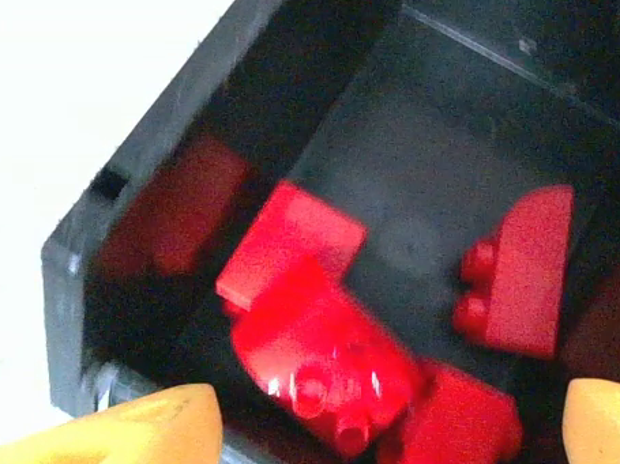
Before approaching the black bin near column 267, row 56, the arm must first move 0.029 metres to the left and 0.050 metres up.
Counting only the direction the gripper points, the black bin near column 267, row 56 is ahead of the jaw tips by 0.061 metres.
